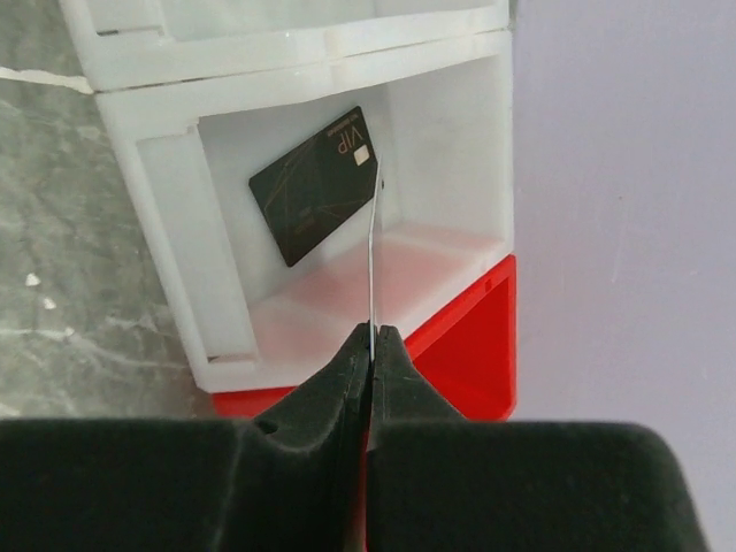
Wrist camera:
Please identify which of the red bin at column 473, row 345 and the black card at column 314, row 201 is nearest the camera.
the black card

How far is the white bin at column 185, row 265 to the red bin at column 473, row 345?
20.7 centimetres

Of the spot at column 385, row 160 and the white bin at column 185, row 265, which sits deeper in the scene?
the spot at column 385, row 160

Camera-to-thin card at column 373, row 259 range?
29.0 centimetres

How far is the spot at column 76, row 284 from me, looking through this camera?
19.6 centimetres

Can you tell me which is farther away, the spot at column 376, row 97 or the spot at column 252, row 38?
the spot at column 376, row 97

